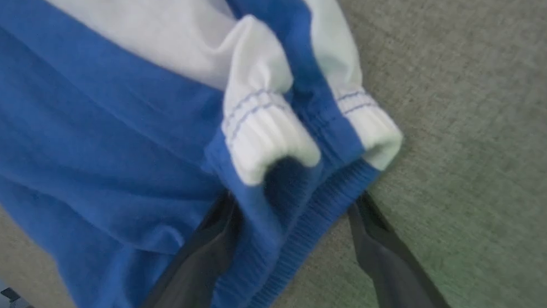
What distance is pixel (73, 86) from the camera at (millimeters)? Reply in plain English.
Close to 100 millimeters.
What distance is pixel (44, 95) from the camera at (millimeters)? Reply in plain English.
Its depth is about 101 millimeters.
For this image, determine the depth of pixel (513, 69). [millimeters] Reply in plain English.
Pixel (513, 69) sits about 73 millimeters away.
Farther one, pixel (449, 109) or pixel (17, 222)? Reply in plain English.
Pixel (17, 222) is the more distant one.
